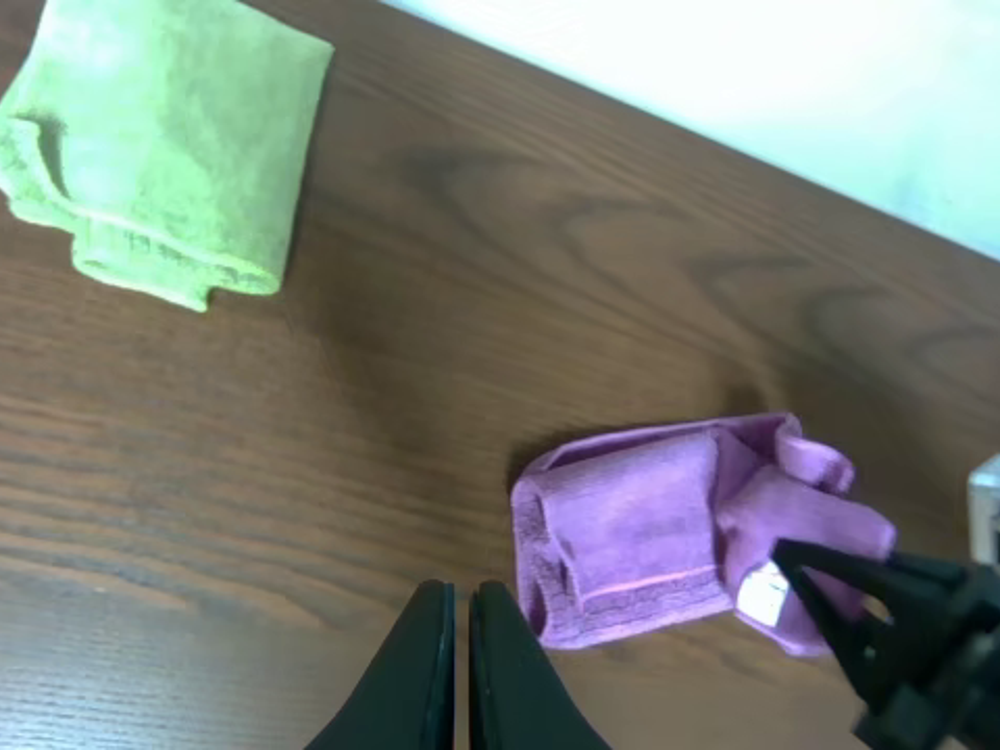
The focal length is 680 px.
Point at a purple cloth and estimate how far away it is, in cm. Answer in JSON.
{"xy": [657, 509], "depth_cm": 39.0}
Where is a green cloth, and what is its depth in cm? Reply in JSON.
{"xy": [140, 144], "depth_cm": 30.3}
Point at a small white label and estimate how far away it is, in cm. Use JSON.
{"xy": [765, 590], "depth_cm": 36.4}
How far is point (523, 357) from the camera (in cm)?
39.7
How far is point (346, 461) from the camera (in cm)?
35.1
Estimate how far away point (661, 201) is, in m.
0.454
